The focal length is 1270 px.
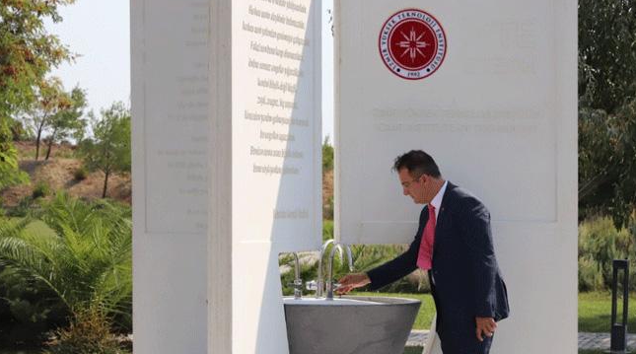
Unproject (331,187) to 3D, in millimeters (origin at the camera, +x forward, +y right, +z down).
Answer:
(28892, 314, 246)

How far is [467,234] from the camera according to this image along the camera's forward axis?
6697mm

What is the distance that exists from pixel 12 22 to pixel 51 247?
4021 millimetres

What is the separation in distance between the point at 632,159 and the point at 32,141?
157 feet

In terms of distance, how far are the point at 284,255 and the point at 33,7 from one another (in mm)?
4953

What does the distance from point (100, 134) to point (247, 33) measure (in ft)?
165

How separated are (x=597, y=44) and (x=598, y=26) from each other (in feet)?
0.68

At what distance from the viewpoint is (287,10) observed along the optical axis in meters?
6.80

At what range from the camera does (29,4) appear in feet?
50.8

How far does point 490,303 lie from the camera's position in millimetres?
6596

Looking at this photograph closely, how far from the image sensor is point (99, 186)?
5256 centimetres

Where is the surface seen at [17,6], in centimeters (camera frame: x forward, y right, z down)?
(1538, -364, -206)

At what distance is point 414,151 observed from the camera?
683 centimetres

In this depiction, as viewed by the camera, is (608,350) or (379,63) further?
(608,350)

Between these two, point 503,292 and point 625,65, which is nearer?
point 503,292

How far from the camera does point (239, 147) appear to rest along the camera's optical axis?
6132 mm

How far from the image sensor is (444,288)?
6.78m

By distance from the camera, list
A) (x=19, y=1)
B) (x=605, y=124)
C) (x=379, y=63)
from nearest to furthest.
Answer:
(x=379, y=63) → (x=605, y=124) → (x=19, y=1)

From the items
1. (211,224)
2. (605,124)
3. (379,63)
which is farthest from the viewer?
(605,124)

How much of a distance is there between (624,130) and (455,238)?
214 inches

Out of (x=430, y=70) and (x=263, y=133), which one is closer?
(x=263, y=133)

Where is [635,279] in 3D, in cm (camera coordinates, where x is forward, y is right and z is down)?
(1757, 438, 142)

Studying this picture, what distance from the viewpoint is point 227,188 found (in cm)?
605
